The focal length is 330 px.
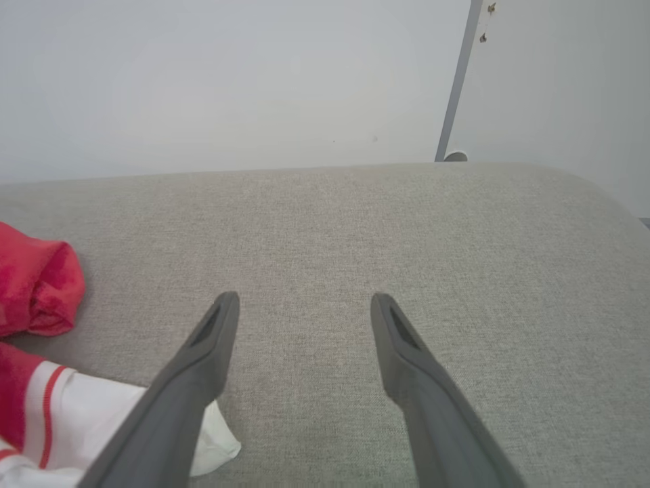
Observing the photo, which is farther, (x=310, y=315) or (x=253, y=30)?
(x=253, y=30)

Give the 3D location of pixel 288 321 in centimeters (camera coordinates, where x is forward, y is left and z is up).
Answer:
(22.1, 2.4, -5.1)

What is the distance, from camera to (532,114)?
1.953 feet

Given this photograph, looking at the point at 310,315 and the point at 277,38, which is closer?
the point at 310,315

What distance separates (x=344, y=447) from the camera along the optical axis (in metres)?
0.174

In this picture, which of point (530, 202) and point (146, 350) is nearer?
point (146, 350)

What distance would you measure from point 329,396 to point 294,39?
0.438 metres

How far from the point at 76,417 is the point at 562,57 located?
2.387ft

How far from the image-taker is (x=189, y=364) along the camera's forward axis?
78mm

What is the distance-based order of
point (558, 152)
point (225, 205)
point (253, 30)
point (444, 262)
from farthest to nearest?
point (558, 152) → point (253, 30) → point (225, 205) → point (444, 262)

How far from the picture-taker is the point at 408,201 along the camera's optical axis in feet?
1.078

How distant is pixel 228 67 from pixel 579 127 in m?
0.609

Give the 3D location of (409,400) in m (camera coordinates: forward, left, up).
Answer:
(0.079, -0.019, -0.036)

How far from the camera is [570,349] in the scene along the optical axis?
21.8 cm

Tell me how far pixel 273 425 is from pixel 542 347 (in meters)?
0.170

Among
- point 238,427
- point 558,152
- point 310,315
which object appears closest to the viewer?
point 238,427

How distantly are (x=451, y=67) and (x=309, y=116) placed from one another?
8.30 inches

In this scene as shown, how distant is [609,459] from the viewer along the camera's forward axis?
6.95 inches

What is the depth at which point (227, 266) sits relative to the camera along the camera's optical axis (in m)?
0.255

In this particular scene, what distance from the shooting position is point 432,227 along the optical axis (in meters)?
0.298

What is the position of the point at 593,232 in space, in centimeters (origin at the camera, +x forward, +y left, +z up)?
(31.0, -23.7, 1.0)

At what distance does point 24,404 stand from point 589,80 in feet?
2.592

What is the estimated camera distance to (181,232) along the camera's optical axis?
0.285m
